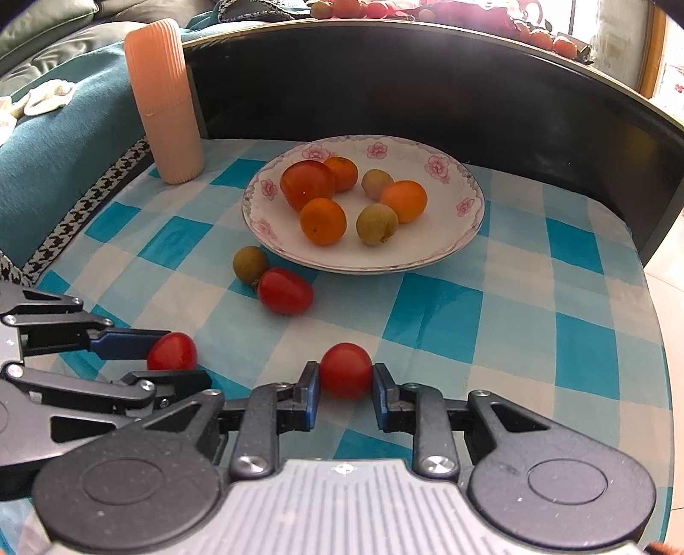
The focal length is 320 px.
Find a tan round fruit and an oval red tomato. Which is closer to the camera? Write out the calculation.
Tan round fruit: pixel (376, 222), depth: about 21.1 cm
Oval red tomato: pixel (345, 369), depth: about 13.6 cm
Comparison: 13.6 < 21.1
Closer to the camera: oval red tomato
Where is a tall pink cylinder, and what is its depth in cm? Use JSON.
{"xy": [153, 77], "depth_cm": 21.0}
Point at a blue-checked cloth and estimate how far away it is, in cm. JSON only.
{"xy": [540, 315], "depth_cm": 18.9}
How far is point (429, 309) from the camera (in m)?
0.20
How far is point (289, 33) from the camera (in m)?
0.24
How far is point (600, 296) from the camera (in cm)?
19.3
